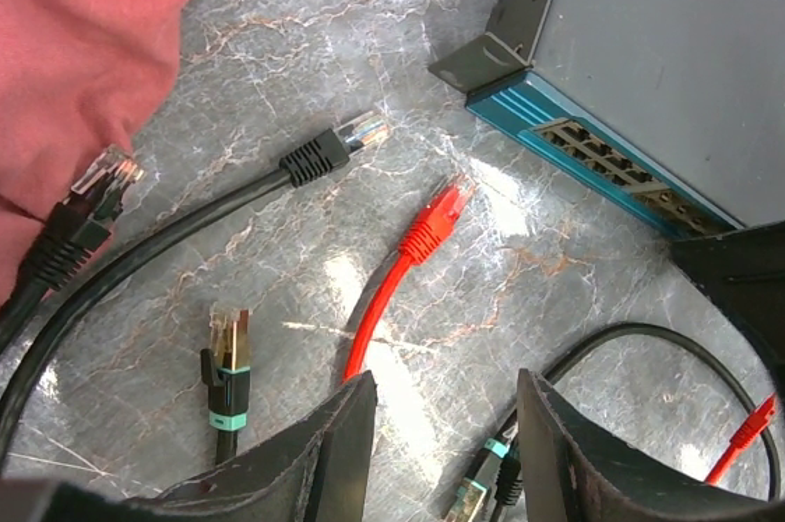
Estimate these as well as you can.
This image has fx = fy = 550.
To hide the part of the red cloth at (87, 48), which half of the photo should you cover, the left or right? Answer: left
If someone accidentally deleted half the image and the part of the red cloth at (87, 48) survived, which half went, right or left? Answer: right
